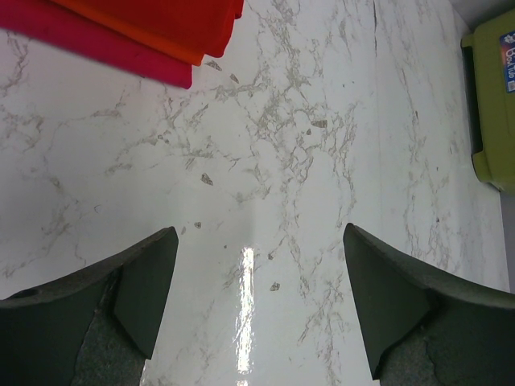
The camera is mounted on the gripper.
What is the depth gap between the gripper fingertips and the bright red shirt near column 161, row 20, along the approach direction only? 10 centimetres.
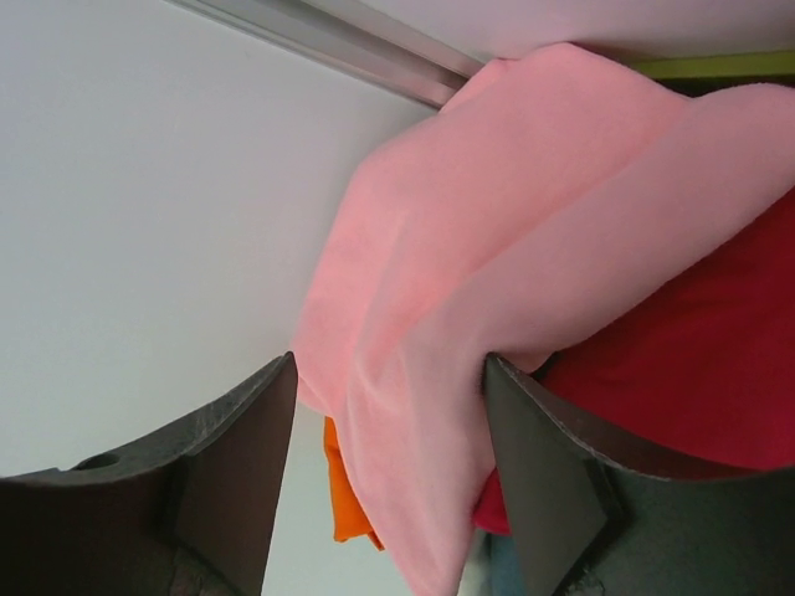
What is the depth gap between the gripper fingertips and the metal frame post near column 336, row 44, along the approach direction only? 18 centimetres.
